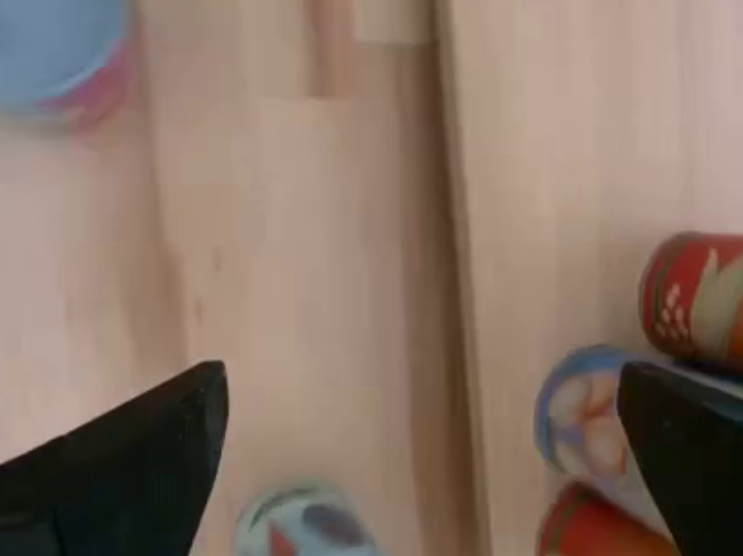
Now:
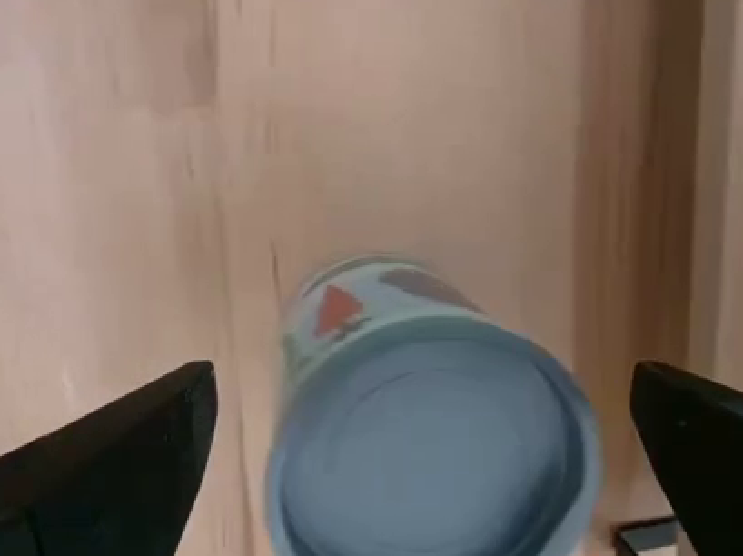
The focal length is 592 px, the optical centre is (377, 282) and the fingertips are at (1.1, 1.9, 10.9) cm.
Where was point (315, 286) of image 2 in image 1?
[260, 514]
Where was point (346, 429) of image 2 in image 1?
out of view
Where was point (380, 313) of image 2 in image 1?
out of view
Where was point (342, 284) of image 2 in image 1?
[279, 523]
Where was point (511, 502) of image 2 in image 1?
out of view
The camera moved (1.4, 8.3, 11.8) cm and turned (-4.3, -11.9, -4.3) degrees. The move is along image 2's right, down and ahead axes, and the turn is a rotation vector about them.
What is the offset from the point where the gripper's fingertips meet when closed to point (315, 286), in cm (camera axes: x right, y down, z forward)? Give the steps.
In image 1: (260, 514)
Lens distortion: small
Without the rotation = (260, 514) rotated by (4.3, 11.9, 4.3) degrees = (371, 455)
Shift in y = 455 - 286 = 169 px
Pixels from centre = 455 - 282 = 173 px
Depth = (focal length × move down - pixels from centre × move ahead) / shift = (592 × 8.3 - 173 × 11.8) / 169 = (4913.6 - 2041.4) / 169 = 2872.2 / 169 = 17.0 cm
Right of the camera = (x - centre x) × depth / focal length = (315 - 377) × 17.0 / 592 = -1.8 cm
Down from the camera = (y - centre y) × depth / focal length = (286 - 282) × 17.0 / 592 = 0.1 cm
From the fingertips = (right, down, depth) - fingertips = (-1.8, 0.1, 17.0) - (1.1, 1.9, 10.9) = (-2.9, -1.8, 6.1) cm
Is that point where the fingertips would close? no
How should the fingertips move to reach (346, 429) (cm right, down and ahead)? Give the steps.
In image 1: out of view, so can't triangulate
Depth by eye ≈ 10.5 cm
Right of the camera = (x - centre x) × depth / focal length = (346 - 377) × 10.5 / 592 = -0.5 cm
Down from the camera = (y - centre y) × depth / focal length = (429 - 282) × 10.5 / 592 = 2.6 cm
From the fingertips = (right, down, depth) - fingertips = (-0.5, 2.6, 10.5) - (1.1, 1.9, 10.9) = (-1.6, 0.7, -0.4) cm
Is that point where the fingertips would close? yes
